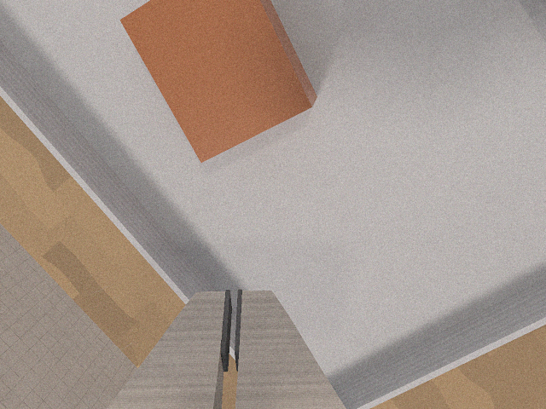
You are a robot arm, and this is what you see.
Which is more close to camera, the point at (x=281, y=171) or the block seen at (x=221, y=68)?
The block seen at (x=221, y=68)
Work out how far the block seen at (x=221, y=68) is from the tray seen at (x=332, y=191).
~7.0 cm
Need the farther of the point at (x=193, y=225) and the point at (x=400, y=1) from the camera.
The point at (x=193, y=225)
i need the depth for the tray seen at (x=332, y=191)
~19.9 cm
Estimate the distance from the camera to the point at (x=346, y=82).
~18.3 cm
Depth to the point at (x=62, y=403), please.
~59.7 cm
